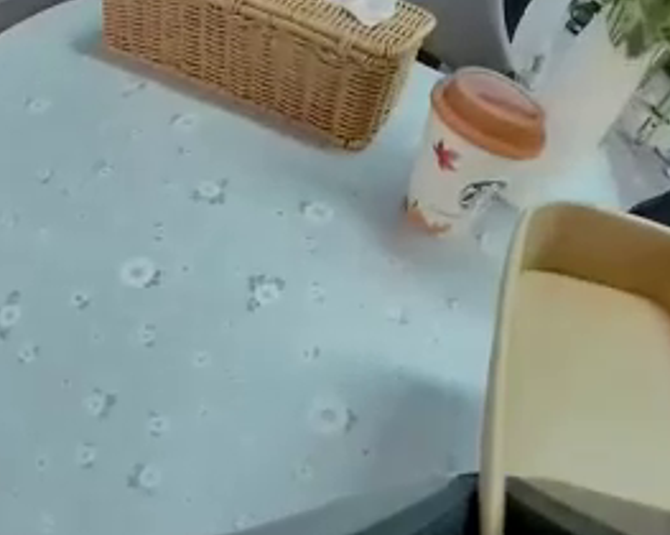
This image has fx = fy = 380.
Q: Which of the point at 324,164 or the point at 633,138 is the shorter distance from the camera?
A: point at 324,164
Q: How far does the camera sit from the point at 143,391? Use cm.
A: 21
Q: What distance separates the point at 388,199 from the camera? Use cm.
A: 32
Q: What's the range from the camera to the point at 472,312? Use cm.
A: 27
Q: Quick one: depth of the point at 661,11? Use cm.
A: 15
